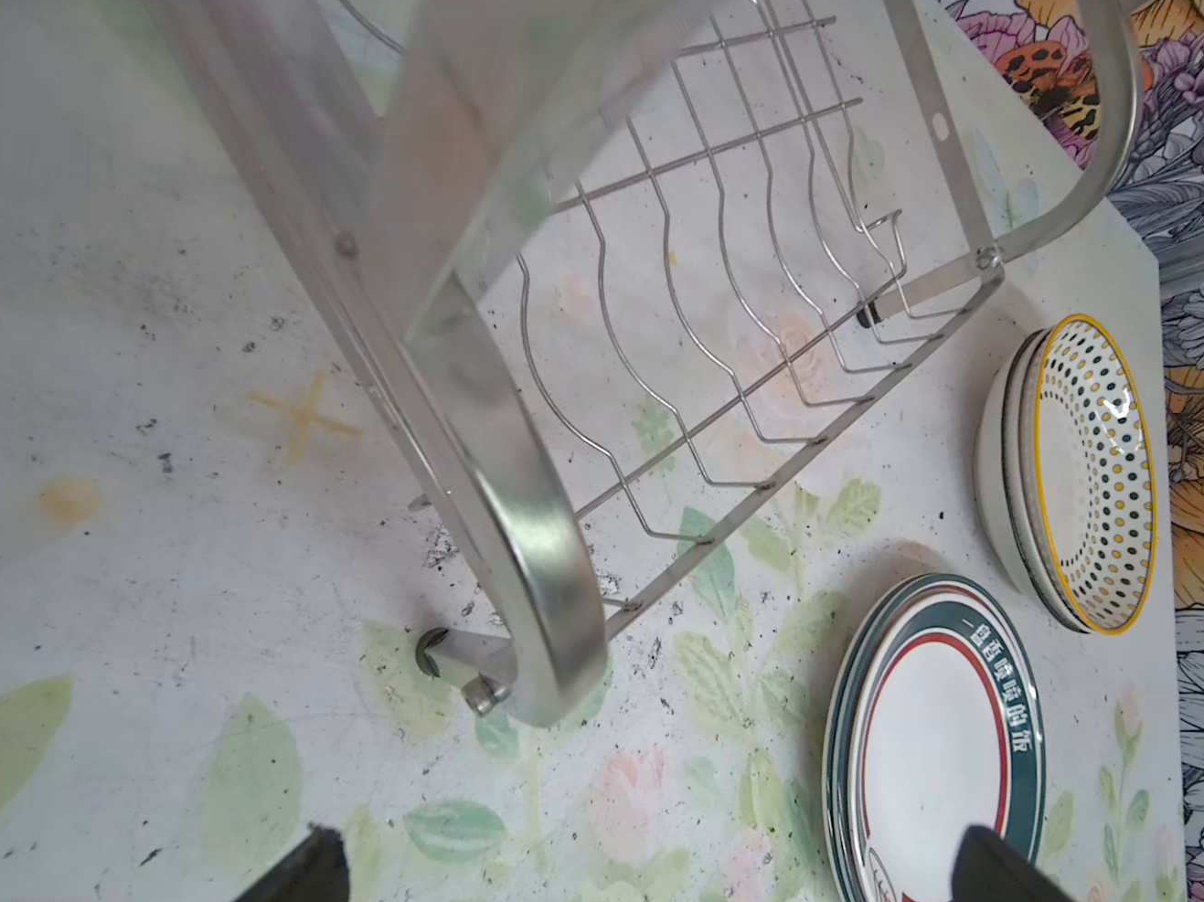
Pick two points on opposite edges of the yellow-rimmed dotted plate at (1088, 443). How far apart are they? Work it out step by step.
Physical span ≈ 20.4 cm
Opposite edges: (1078, 315), (1100, 630)
Apparent span = √((1100 − 1078)² + (630 − 315)²) = 316 px
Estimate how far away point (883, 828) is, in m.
0.322
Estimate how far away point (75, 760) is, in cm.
16.2
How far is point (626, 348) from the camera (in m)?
0.272
